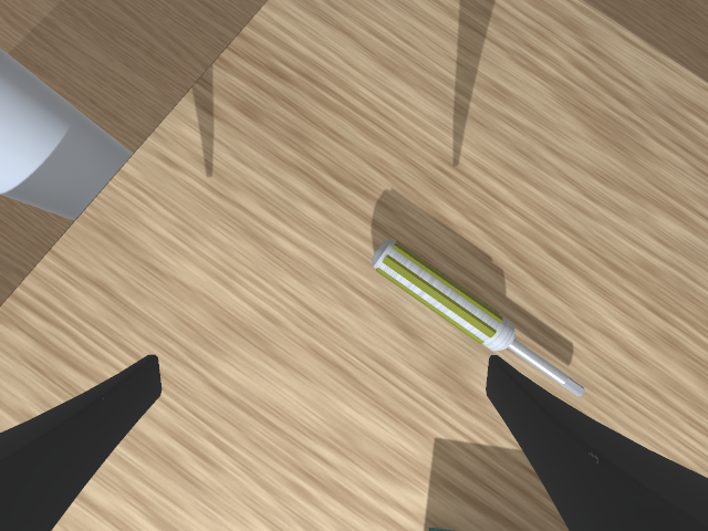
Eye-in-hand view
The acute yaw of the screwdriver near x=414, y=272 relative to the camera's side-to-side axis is 35°.
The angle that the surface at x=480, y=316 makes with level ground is 7°.
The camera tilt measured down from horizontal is 81°.
